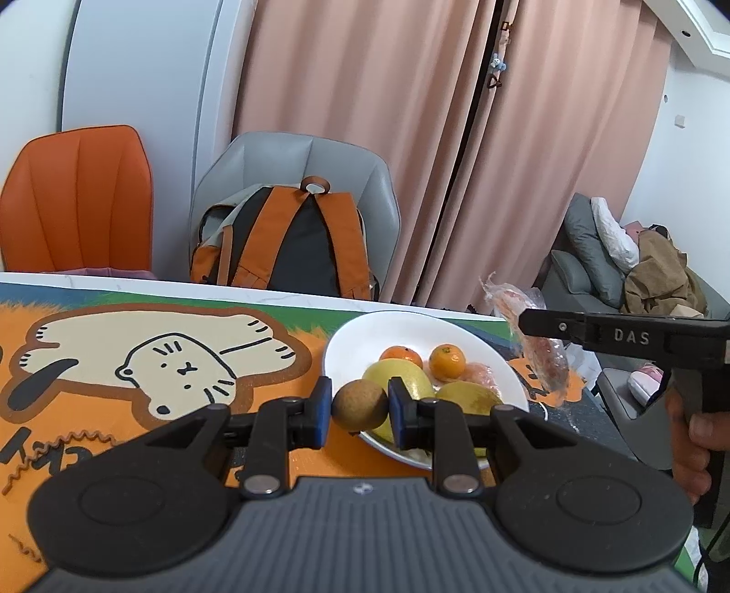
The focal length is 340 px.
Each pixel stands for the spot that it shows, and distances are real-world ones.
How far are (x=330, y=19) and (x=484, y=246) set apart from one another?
134.1 centimetres

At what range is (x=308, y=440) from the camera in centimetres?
9.8

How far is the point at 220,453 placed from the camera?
0.078m

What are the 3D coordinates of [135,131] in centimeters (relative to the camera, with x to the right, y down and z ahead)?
(-61.2, -47.0, 68.2)

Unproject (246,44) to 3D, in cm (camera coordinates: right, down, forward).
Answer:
(-43.8, -99.4, 96.2)

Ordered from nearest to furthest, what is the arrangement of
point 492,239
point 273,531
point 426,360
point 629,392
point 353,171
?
point 273,531, point 426,360, point 353,171, point 629,392, point 492,239

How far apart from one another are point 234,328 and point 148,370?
111 mm

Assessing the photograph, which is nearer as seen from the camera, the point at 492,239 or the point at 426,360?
the point at 426,360

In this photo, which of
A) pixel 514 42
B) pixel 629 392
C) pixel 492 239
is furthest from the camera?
pixel 492 239

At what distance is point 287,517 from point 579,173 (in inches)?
85.79

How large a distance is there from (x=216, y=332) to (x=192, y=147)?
721 millimetres

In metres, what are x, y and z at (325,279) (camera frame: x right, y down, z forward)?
(-0.068, -0.046, 0.640)

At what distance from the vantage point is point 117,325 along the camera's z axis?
30.7 cm

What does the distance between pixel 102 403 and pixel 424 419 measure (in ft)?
0.927

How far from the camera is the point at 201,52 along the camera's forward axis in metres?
0.644

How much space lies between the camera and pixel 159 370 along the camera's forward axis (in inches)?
10.99

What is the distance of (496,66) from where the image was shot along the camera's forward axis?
1.151 metres

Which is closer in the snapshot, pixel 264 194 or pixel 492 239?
pixel 264 194

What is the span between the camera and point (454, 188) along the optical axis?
1.502 m

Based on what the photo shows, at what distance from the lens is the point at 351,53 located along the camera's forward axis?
1096 millimetres

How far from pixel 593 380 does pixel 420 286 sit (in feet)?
3.353

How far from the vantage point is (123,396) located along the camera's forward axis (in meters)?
0.241

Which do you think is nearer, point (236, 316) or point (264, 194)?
point (236, 316)
